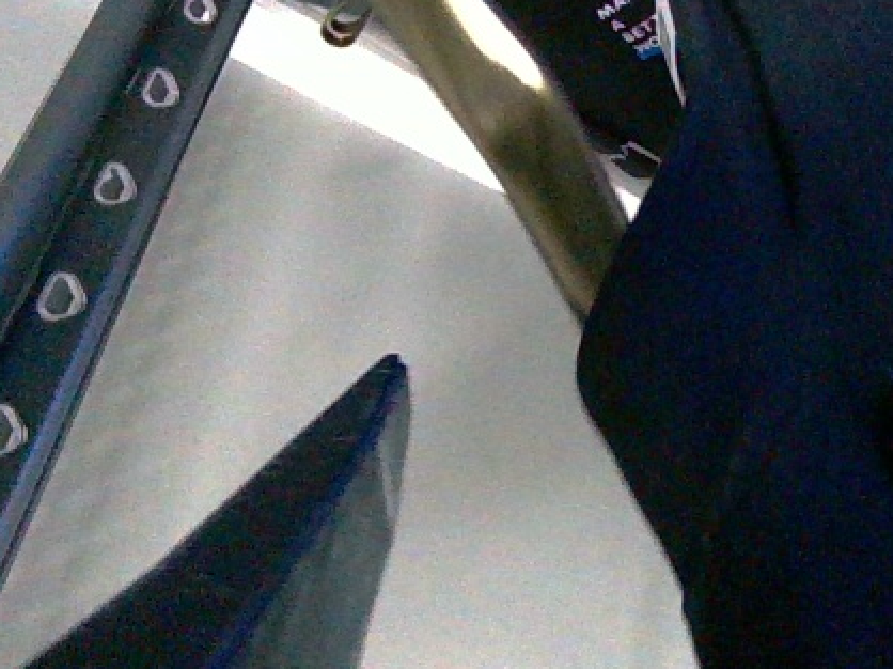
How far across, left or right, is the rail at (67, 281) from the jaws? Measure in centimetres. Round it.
Close to 22 cm left.

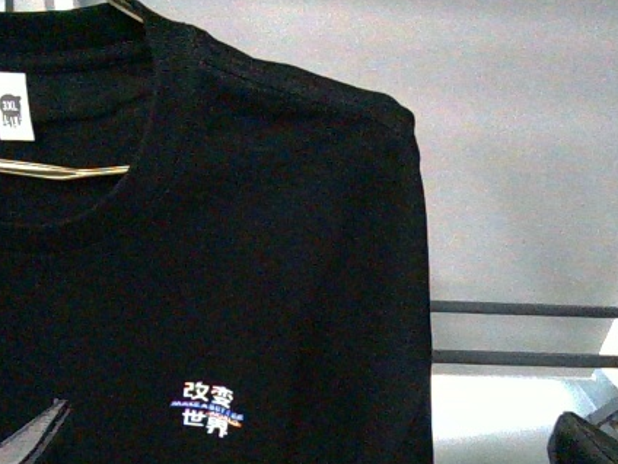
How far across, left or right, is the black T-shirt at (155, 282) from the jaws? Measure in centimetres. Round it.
Close to 7 cm left.

